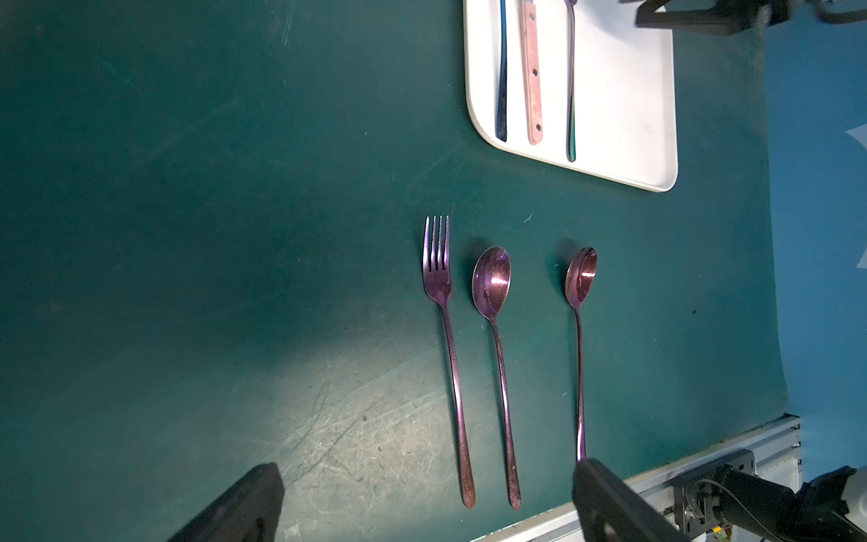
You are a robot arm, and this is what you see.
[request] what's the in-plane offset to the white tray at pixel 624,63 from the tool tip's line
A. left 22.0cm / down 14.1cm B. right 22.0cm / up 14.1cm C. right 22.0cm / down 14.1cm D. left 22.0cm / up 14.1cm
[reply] B. right 22.0cm / up 14.1cm
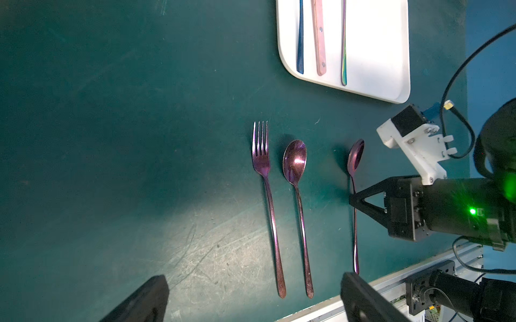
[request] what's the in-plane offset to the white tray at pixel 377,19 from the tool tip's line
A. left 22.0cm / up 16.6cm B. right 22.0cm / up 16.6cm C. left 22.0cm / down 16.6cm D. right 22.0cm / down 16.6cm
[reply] B. right 22.0cm / up 16.6cm
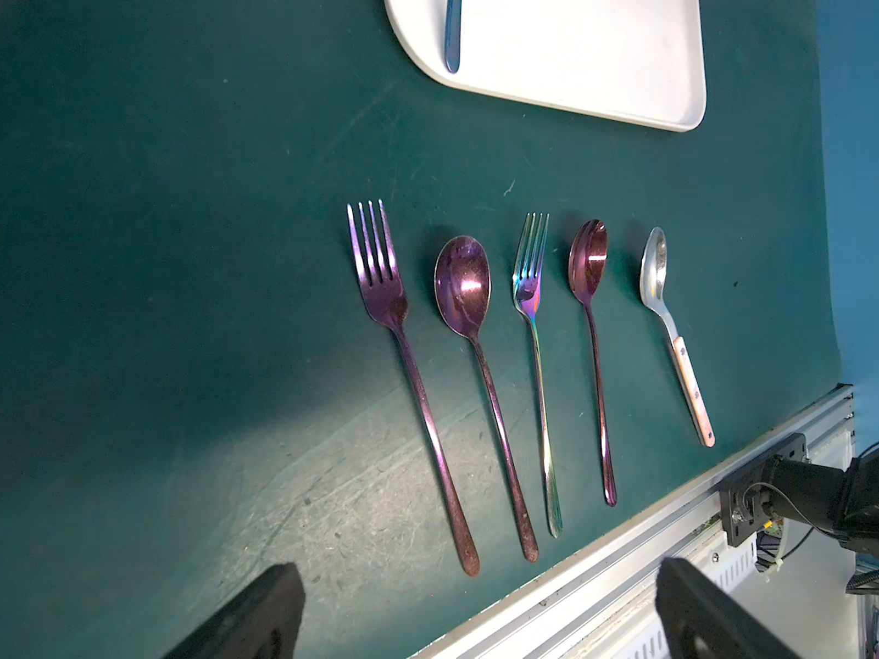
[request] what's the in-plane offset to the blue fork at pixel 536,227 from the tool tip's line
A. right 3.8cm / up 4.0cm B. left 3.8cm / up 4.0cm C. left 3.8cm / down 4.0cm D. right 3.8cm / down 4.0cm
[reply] A. right 3.8cm / up 4.0cm
